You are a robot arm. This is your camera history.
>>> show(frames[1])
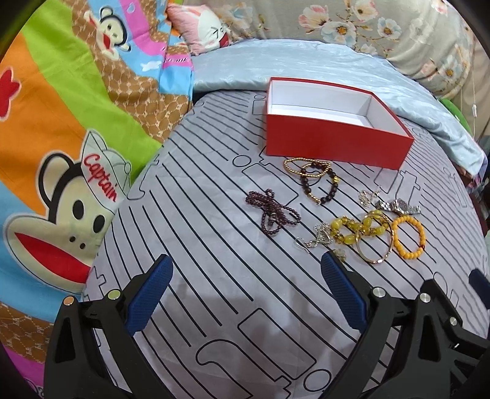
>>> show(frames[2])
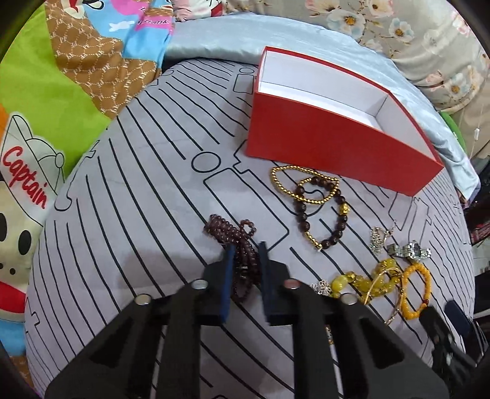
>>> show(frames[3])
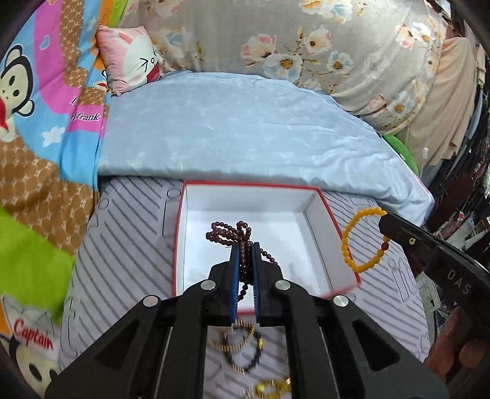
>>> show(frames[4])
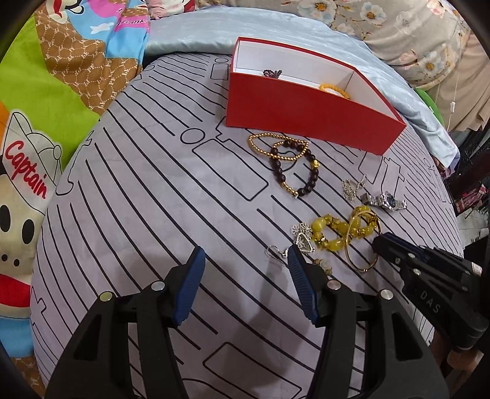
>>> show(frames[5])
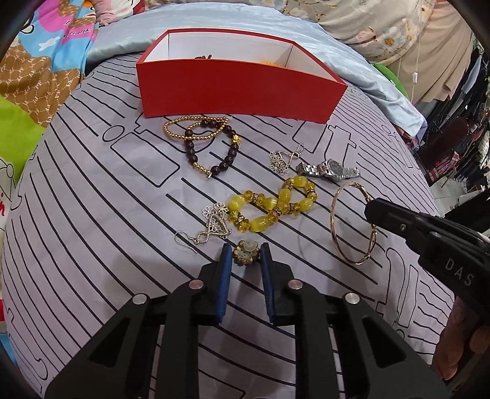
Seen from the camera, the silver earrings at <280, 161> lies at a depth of 174 mm.
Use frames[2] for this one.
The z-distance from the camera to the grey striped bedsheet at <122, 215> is 128 mm.
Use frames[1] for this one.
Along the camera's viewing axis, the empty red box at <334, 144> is 229 mm out.
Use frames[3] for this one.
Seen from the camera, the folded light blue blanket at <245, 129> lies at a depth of 479 mm.
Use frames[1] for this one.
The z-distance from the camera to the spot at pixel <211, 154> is 272 mm.
